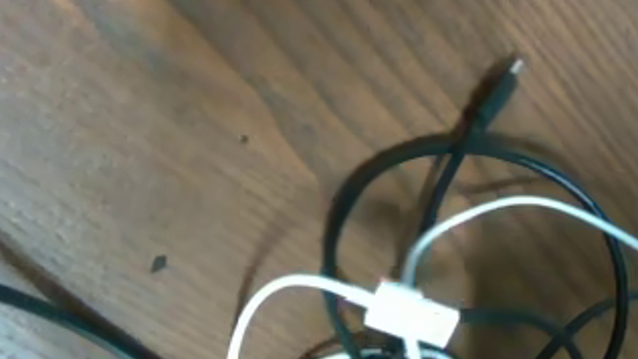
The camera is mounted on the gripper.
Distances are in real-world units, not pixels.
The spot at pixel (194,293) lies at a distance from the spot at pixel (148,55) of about 0.074 meters.
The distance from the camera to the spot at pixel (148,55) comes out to 0.191 meters.
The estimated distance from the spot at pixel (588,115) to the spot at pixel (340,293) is 0.125 meters.
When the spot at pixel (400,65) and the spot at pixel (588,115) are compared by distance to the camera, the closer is the spot at pixel (400,65).
